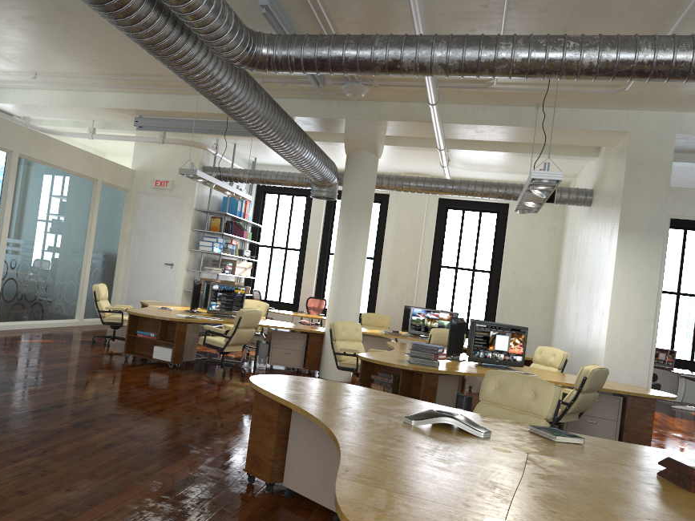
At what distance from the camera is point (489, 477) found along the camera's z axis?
3414 millimetres

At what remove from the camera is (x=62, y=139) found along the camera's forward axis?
17.3m

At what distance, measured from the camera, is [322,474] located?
15.6 ft

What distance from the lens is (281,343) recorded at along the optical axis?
463 inches

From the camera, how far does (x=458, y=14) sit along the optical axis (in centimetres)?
771

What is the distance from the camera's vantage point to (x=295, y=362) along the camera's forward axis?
11.8 metres

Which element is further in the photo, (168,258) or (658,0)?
(168,258)

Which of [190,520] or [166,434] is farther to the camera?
[166,434]

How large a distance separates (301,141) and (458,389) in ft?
13.9

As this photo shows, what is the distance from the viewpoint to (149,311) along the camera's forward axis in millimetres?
10502

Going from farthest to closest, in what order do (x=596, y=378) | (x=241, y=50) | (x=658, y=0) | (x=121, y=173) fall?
(x=121, y=173)
(x=596, y=378)
(x=658, y=0)
(x=241, y=50)

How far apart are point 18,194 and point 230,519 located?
898 cm

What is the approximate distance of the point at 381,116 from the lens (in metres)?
11.4

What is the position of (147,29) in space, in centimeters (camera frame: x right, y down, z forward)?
(-159, -187, 552)

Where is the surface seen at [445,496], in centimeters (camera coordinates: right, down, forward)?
(37, 92, 294)

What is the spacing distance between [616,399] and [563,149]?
5.68m

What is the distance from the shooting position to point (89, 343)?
1132cm

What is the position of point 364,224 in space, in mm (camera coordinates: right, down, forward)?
(247, -572, 11694)

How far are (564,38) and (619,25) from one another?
209cm

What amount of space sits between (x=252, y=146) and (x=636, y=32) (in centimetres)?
970

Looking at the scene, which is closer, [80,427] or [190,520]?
[190,520]

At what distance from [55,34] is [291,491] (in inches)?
284

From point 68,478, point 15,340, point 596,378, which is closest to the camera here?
point 68,478
